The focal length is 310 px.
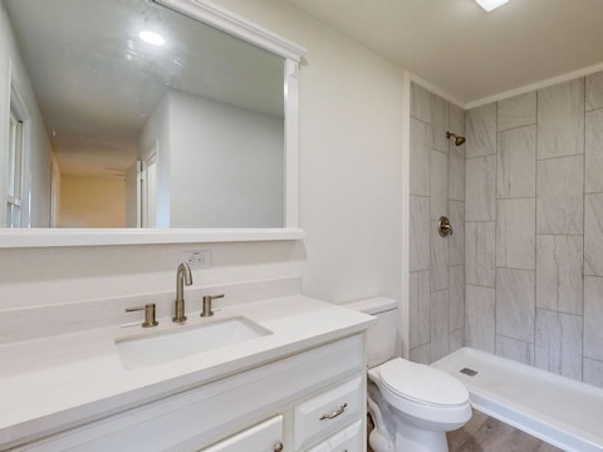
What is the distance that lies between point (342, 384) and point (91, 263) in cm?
94

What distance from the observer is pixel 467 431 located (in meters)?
1.73

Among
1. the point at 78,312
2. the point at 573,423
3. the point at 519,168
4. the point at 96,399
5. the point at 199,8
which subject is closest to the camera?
the point at 96,399

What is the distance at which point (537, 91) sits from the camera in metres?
2.18

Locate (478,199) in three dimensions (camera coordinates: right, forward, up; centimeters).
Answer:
(152, 253, 23)

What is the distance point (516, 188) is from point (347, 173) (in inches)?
59.9

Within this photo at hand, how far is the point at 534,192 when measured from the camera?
2201mm

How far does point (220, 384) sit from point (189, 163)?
0.90 meters

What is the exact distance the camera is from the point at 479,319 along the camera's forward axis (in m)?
2.53

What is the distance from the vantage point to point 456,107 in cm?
253

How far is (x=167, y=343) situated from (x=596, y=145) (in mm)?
2722

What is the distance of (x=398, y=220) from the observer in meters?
2.08

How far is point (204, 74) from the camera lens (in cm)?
139

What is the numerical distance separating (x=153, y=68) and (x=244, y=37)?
1.34ft

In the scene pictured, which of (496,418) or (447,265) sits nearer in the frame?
(496,418)

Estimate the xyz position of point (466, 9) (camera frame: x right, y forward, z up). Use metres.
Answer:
(0.83, 1.49, 1.09)

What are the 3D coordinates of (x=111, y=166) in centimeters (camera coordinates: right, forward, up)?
(-69, 125, 22)

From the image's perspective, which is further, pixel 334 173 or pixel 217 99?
pixel 334 173

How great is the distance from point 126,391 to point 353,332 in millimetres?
678

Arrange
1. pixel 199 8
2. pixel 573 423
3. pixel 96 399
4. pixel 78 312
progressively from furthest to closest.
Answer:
pixel 573 423, pixel 199 8, pixel 78 312, pixel 96 399

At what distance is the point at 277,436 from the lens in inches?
35.4

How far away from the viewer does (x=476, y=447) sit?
1.61m

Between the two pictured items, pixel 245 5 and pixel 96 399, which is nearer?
pixel 96 399
